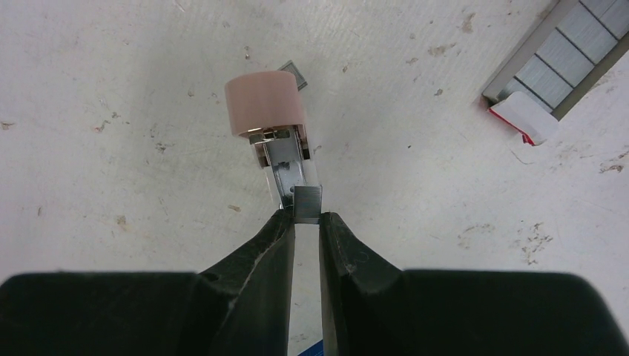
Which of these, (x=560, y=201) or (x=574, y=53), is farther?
(x=560, y=201)

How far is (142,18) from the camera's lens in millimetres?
137

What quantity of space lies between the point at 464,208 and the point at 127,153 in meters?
0.20

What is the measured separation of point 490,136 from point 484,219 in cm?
5.9

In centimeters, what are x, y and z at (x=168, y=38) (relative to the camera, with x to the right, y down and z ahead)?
(-6.4, -6.2, 14.1)

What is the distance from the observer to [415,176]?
186mm

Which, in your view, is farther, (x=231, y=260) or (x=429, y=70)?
(x=429, y=70)

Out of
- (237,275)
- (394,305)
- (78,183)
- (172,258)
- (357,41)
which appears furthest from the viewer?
(172,258)

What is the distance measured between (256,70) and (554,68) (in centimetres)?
14.4

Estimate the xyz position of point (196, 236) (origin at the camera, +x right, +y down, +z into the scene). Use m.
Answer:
(-0.070, 0.035, 0.194)

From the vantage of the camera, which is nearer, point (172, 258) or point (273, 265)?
point (273, 265)

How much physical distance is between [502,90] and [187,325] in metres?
0.17

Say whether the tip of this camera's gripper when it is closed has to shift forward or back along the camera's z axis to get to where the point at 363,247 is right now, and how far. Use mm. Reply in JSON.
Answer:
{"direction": "back", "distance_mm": 52}

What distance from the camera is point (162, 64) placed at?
14.7 centimetres

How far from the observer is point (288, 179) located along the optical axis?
151mm

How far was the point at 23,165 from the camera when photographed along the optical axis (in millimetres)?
164

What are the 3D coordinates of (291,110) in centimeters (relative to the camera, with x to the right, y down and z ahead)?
(-0.6, -1.9, 9.1)

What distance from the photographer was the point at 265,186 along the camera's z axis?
18.1 centimetres

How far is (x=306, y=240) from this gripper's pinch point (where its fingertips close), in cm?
5.7

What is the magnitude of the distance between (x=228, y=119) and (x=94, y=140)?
6.8cm

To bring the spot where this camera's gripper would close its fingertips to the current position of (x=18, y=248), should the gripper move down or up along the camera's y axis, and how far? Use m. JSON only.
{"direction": "down", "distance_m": 0.023}

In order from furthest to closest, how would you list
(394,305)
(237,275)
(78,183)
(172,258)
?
(172,258), (78,183), (237,275), (394,305)

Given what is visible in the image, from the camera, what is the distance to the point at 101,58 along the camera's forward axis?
0.470 feet

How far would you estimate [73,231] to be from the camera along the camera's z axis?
0.608 feet

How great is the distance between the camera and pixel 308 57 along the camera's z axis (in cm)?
15.0

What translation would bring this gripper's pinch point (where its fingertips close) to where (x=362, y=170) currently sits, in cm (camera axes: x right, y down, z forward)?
(3.1, -2.2, 3.2)

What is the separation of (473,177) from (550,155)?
0.05 meters
